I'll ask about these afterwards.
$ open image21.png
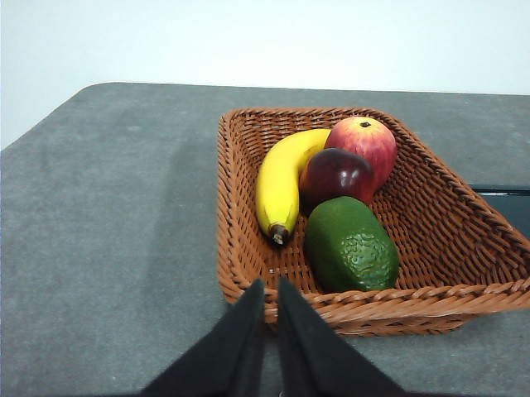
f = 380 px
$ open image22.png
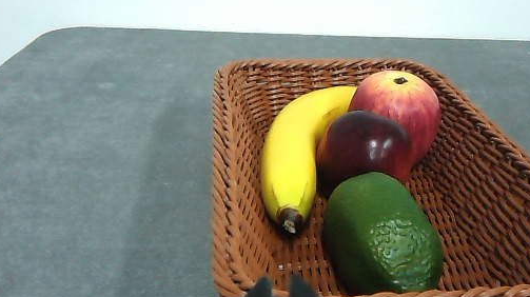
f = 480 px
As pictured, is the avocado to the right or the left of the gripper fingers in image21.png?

Right

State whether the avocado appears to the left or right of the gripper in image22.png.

Right

